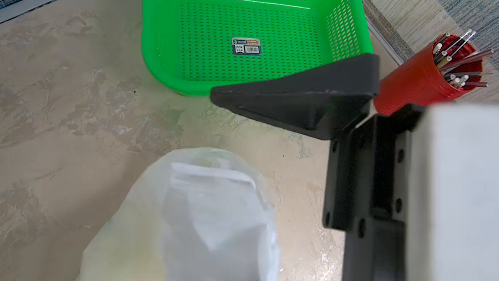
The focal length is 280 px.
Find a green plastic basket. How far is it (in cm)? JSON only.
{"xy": [254, 11], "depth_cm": 56.7}
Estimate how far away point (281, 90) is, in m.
0.127
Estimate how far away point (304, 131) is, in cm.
16.6
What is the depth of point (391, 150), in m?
0.133
